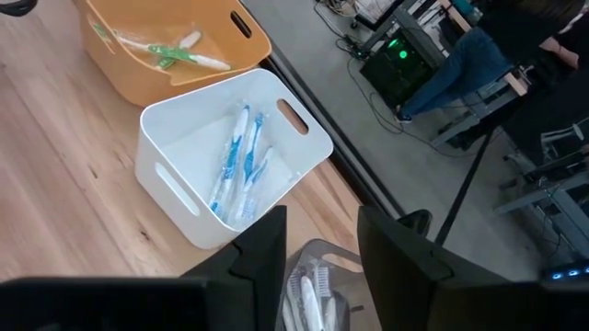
**How far should the hand move laterally to line up with the white bin seen at [189, 122]?**
0.127 m to the left

**After a 0.5 m push forward along its pointing axis, is the end effector still shy of the white bin seen at [189, 122]?**
no

